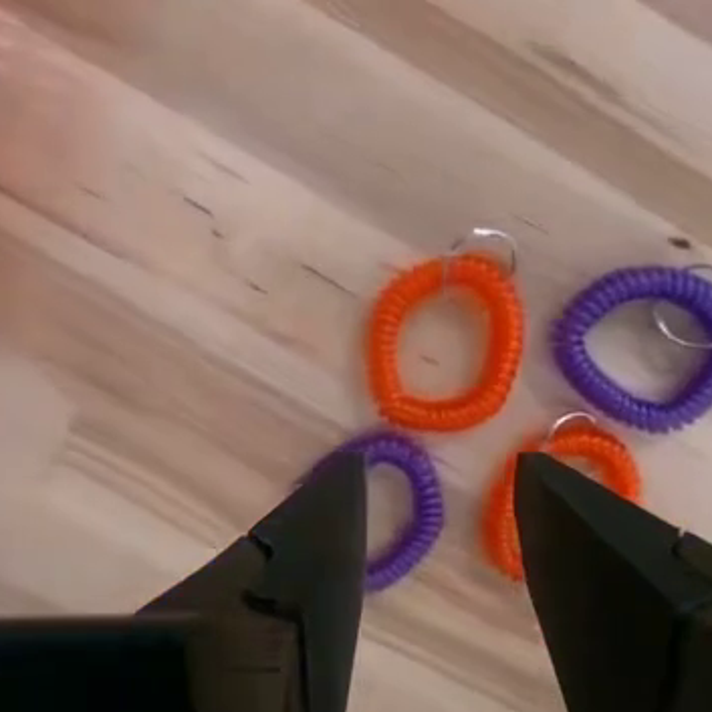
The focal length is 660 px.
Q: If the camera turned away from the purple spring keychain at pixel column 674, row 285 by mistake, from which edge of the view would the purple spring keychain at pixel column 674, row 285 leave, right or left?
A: right
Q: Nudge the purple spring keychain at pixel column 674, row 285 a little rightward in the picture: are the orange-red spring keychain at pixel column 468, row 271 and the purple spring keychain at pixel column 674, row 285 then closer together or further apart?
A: further apart
